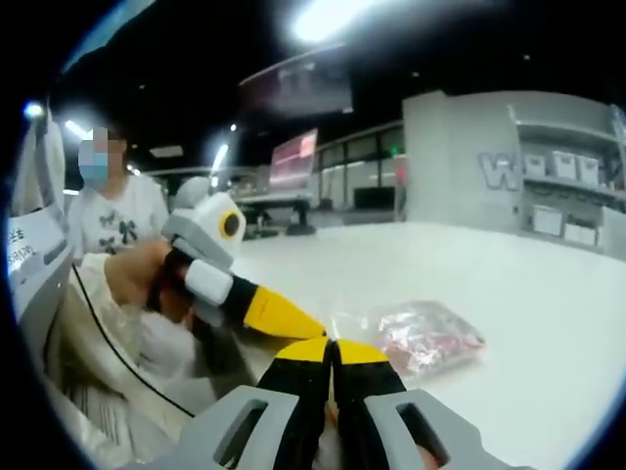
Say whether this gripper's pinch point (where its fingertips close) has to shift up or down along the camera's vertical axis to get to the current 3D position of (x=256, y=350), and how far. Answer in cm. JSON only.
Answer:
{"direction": "down", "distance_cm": 2.2}

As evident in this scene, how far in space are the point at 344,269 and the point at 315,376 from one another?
9.66 inches

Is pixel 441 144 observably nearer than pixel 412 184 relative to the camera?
Yes

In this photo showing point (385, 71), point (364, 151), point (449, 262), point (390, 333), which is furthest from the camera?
point (364, 151)

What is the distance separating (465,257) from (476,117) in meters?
2.88

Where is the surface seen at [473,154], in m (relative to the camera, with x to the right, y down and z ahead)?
(1.959, -1.181, 2.021)

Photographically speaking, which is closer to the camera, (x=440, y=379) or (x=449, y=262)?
(x=440, y=379)

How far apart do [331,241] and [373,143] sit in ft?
12.68

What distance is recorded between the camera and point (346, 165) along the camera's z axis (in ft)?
14.01

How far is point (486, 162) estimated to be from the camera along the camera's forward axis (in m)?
1.91

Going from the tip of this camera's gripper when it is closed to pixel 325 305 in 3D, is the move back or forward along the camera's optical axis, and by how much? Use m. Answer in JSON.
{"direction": "forward", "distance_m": 0.076}

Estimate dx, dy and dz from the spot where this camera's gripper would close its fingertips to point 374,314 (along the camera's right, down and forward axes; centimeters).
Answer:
(3.4, 0.9, 5.1)

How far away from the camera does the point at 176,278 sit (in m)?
0.12

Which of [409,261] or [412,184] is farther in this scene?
[412,184]

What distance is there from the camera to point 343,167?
4340mm

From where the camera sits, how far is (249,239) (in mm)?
568

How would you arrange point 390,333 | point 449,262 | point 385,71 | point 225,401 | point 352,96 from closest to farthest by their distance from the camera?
point 225,401
point 390,333
point 449,262
point 352,96
point 385,71

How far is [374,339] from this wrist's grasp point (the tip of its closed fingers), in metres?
0.03

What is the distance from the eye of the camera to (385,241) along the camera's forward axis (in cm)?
55.4

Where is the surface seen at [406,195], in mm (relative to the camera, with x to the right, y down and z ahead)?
(1173, -700, 2768)

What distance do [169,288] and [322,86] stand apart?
79.9 cm

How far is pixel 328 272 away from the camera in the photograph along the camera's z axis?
30.0 centimetres

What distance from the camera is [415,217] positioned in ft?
8.85

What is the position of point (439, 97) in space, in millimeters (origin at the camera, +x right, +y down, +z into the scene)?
(1647, -2103, 2081)

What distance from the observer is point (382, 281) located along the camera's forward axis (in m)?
0.27

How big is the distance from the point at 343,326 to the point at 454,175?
9.363ft

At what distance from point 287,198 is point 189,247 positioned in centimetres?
55.0
